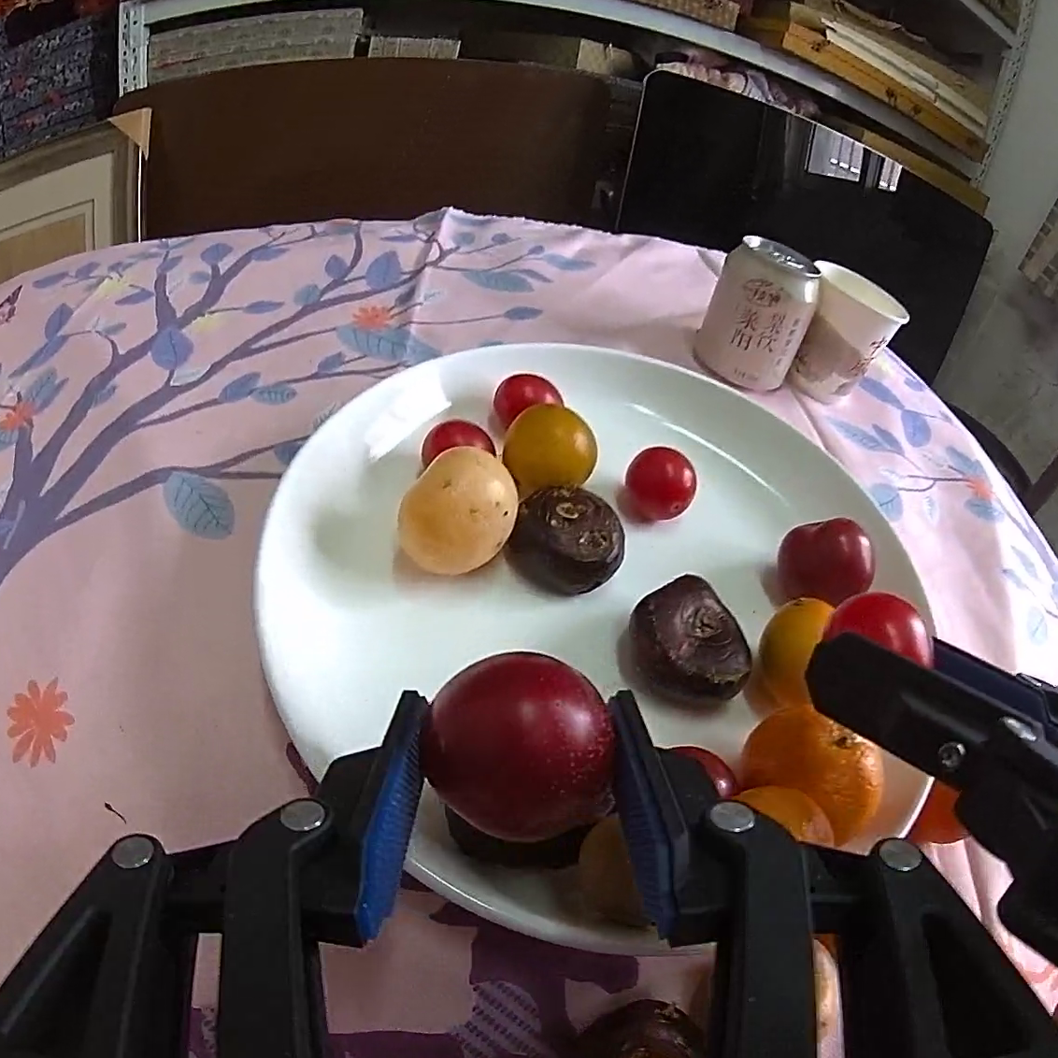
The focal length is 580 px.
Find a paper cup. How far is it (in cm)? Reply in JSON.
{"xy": [857, 320], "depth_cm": 28.9}
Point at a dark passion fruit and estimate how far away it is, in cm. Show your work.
Position in the image: (691, 650)
Edge pixels: (656, 591), (718, 700)
Size in the image = √((718 - 656)² + (700 - 591)²) = 125 px
True size ≈ 4.1 cm
Distance = focal length · true size / size in the image = 580 · 4.1 / 125 = 19.0 cm
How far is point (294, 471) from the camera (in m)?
0.185
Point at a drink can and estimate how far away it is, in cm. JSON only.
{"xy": [764, 303], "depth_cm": 29.1}
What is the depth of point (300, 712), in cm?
13.5
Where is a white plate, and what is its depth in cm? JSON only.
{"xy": [353, 632], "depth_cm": 18.0}
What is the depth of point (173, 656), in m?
0.171
